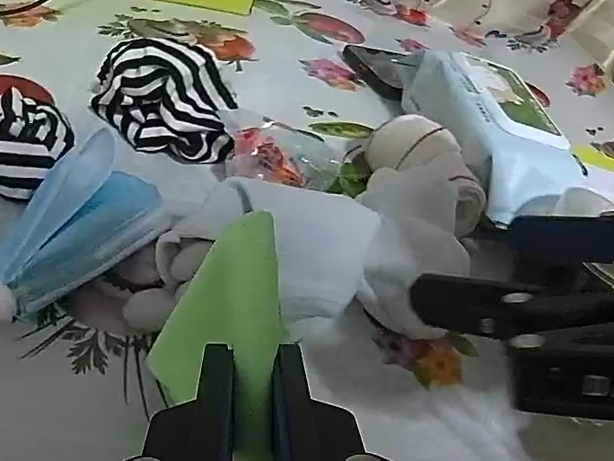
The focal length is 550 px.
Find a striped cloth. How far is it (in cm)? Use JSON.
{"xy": [161, 90], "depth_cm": 26.5}
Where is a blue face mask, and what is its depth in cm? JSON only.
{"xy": [86, 216], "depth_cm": 20.0}
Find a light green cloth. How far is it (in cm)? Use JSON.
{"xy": [231, 297], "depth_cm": 12.5}
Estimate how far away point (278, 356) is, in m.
0.115
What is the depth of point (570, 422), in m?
0.217
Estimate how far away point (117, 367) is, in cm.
18.7
